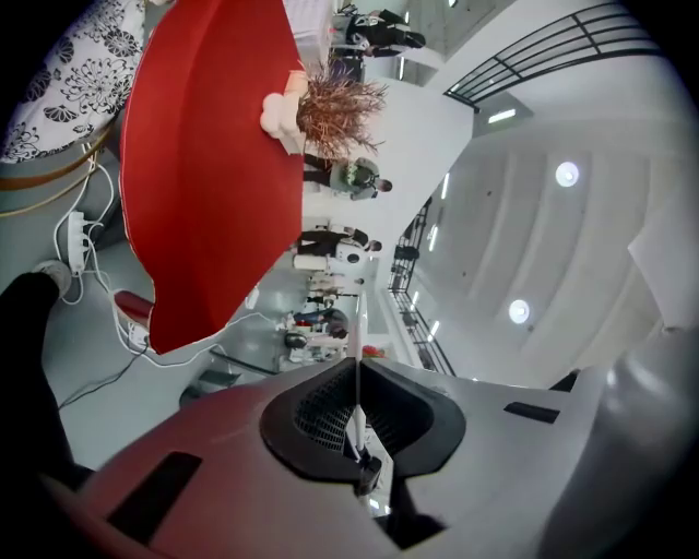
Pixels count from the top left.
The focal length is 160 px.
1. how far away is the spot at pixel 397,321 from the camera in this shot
Estimated at 4.312m.
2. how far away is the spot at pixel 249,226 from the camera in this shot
Estimated at 0.305m.
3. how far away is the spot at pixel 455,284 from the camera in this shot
Estimated at 5.401m.
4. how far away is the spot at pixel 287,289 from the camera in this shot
Estimated at 3.066m.
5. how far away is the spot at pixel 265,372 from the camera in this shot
Estimated at 0.944m.
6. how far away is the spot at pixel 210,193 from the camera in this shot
Estimated at 0.173m.
